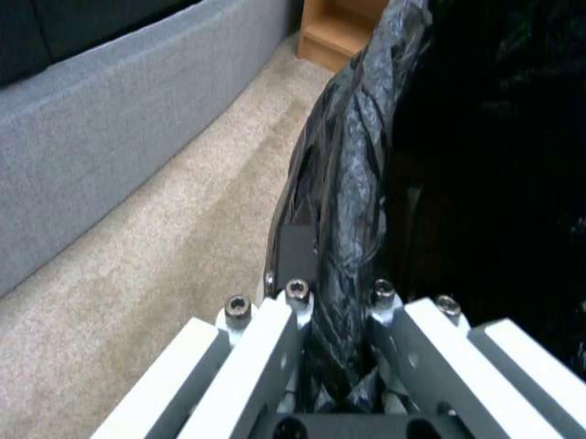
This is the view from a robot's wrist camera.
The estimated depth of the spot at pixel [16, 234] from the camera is 36.9 centimetres.
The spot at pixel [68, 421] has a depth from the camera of 33.0 centimetres.
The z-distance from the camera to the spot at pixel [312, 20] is 93.6 centimetres.
